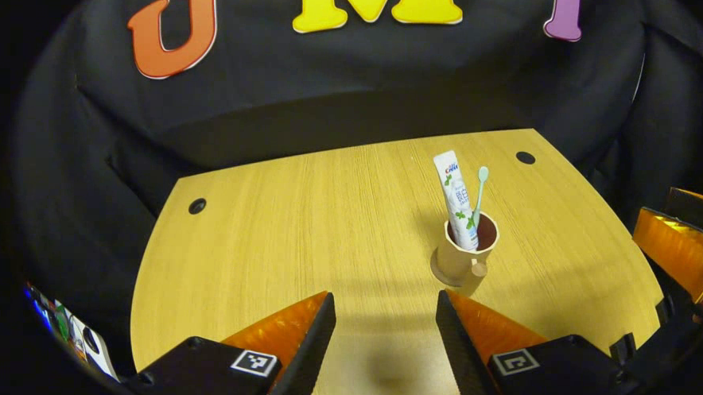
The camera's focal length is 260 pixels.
<question>Please determine how far apart the pale wooden desktop at (x=297, y=245) and point (x=261, y=349) are. In cm, please. Just the number.</question>
<answer>35.2</answer>
<question>Please determine how far apart the beige handled cup at (x=466, y=257) and the white toothpaste tube at (x=457, y=201) are. In cm, please. Just the number.</question>
<answer>7.8</answer>
<question>Please determine how far apart point (x=401, y=133) and point (x=262, y=296) are. In cm, please. Just the number.</question>
<answer>48.9</answer>
